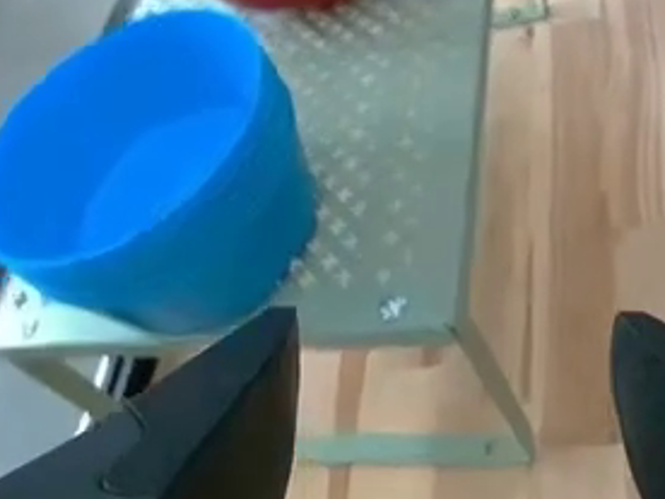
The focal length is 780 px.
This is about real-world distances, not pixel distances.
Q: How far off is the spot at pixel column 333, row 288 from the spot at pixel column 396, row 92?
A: 10.2 centimeters
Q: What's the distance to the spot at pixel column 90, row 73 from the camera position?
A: 33.1 centimeters
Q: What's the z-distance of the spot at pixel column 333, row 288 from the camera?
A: 30.2 centimeters
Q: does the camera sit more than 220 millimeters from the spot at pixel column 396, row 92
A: yes
